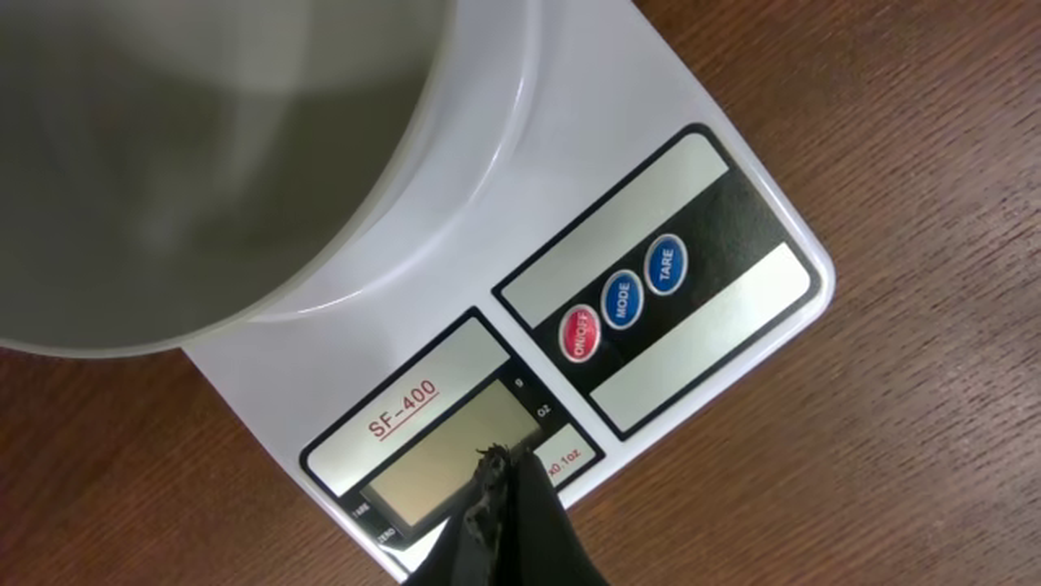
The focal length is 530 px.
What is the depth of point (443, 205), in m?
0.123
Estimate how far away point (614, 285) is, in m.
0.139
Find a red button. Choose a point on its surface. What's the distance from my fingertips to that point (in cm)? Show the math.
Where the fingertips would meet: at (515, 481), depth ≈ 9.5 cm
Red button: at (579, 324), depth ≈ 14.1 cm
Forward = object depth − fingertip depth = 14.1 − 9.5 = 4.6 cm
Right of the fingertips ≈ 1.7 cm
Down from the fingertips ≈ -2.6 cm
Straight-line distance = √(forward² + right² + down²) = √(4.6² + 1.7² + (-2.6)²) = 5.6 cm
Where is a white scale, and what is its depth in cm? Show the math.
Pixel: (588, 269)
Edges: (272, 455), (711, 100)
Size in pixels = √((711 − 272)² + (455 − 100)²) = 565 px
Actual size ≈ 15.2 cm
Depth = focal length × actual size ÷ size in pixels = 530 × 15.2 ÷ 565 = 14.3 cm
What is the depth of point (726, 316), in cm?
14.0
